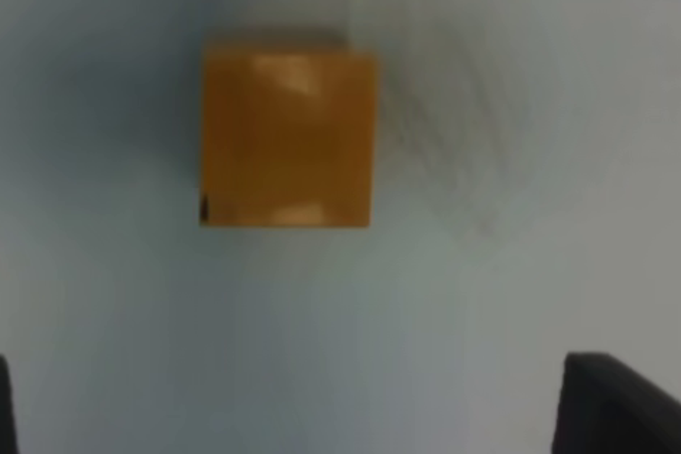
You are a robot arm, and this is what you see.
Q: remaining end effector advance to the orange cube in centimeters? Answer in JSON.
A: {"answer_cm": 9.3}
